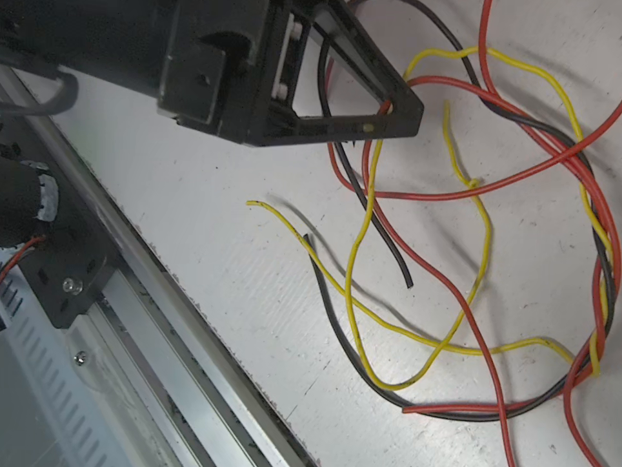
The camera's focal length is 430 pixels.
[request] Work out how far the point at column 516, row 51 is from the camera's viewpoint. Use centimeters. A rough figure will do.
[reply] ~23 centimeters.
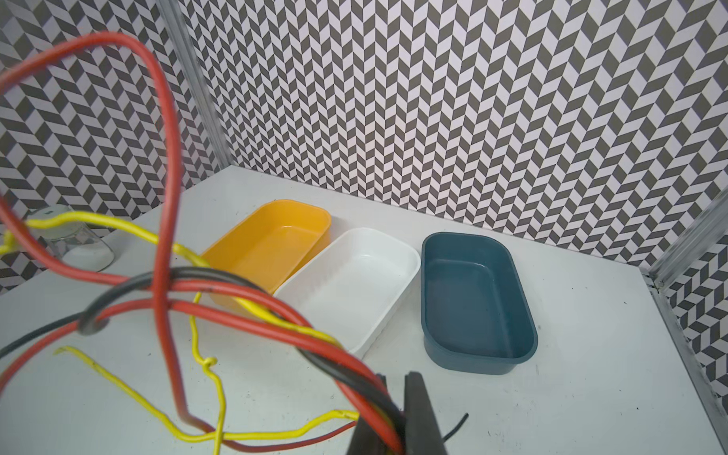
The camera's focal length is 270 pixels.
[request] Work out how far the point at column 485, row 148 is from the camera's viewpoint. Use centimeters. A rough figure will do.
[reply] ~54 centimeters.
